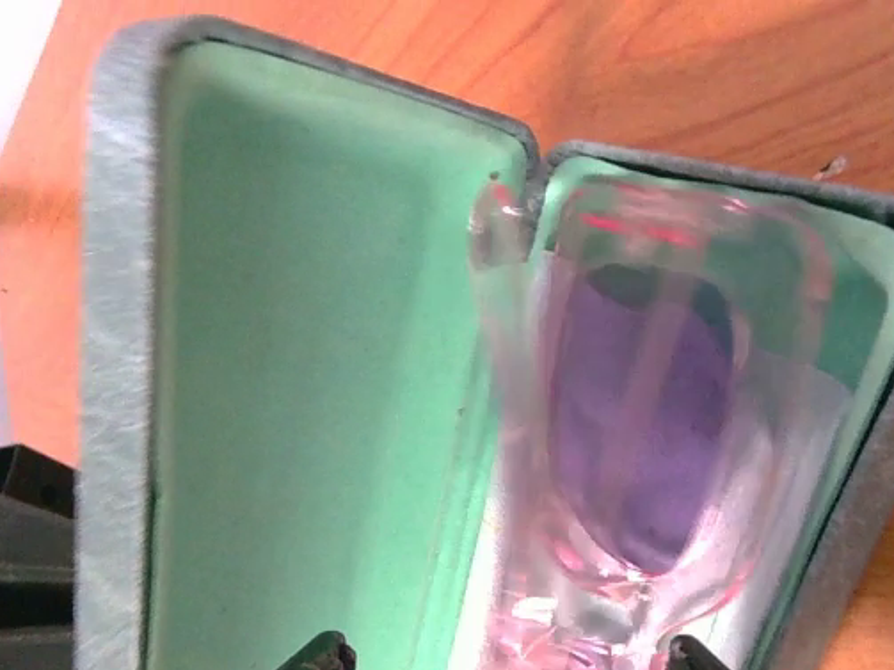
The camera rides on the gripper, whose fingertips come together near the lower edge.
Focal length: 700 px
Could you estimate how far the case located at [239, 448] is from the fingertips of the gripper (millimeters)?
48
